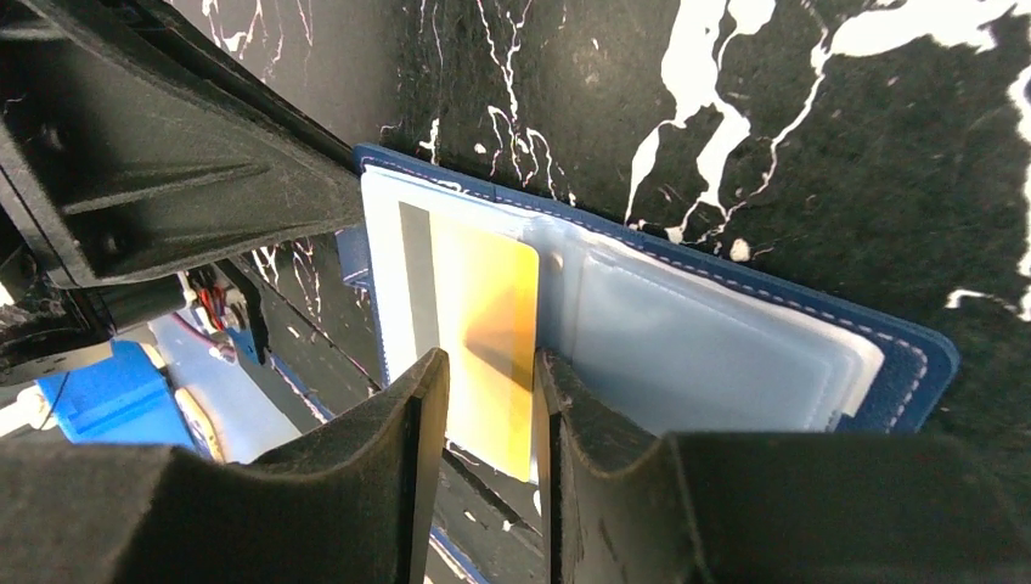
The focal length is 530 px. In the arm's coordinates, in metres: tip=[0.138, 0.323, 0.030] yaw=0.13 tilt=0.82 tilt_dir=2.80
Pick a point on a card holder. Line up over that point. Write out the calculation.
Card holder: at (710, 347)
Spot straight below the gripper: (500, 352)
Gap right in the picture ≈ 0.055 m
Gap up in the picture ≈ 0.025 m
Picture right, in the arm's axes = (cos(yaw), sin(yaw)) = (cos(0.13), sin(0.13)) = (0.992, 0.130)
Picture up, in the arm's axes = (-sin(yaw), cos(yaw)) = (-0.130, 0.992)
Move = gap right × picture right + gap up × picture up = 0.055 × (0.992, 0.130) + 0.025 × (-0.130, 0.992) = (0.051, 0.032) m
Target = tip + move = (0.138, 0.323) + (0.051, 0.032) = (0.189, 0.355) m
Length of the move = √(0.051² + 0.032²) = 0.060 m
Lined up already (within 0.02 m)? 0.060 ≥ 0.02, so no
